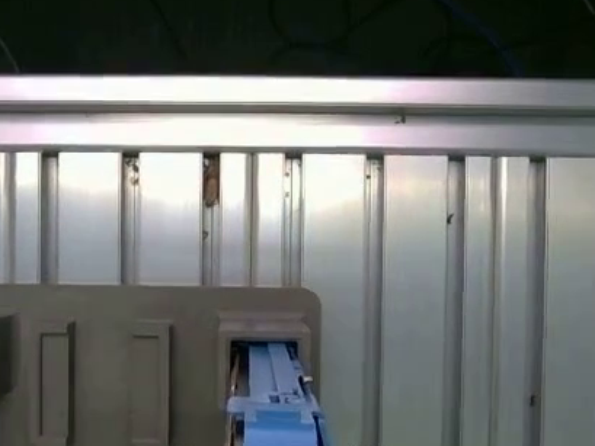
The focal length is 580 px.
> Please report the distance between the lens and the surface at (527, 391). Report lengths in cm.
29.2
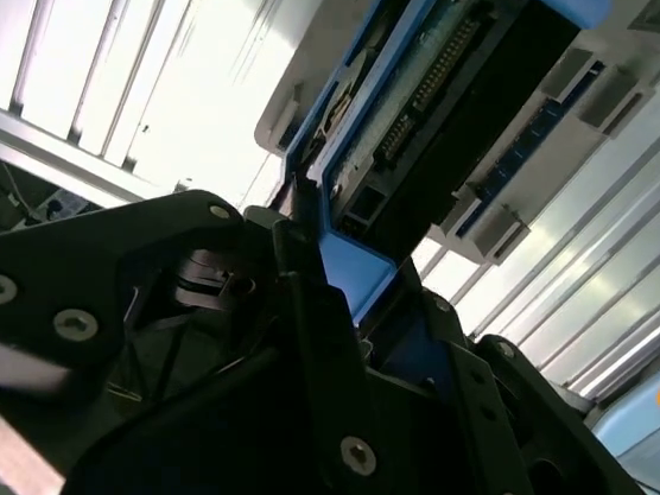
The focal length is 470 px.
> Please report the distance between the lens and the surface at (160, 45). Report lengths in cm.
29.5
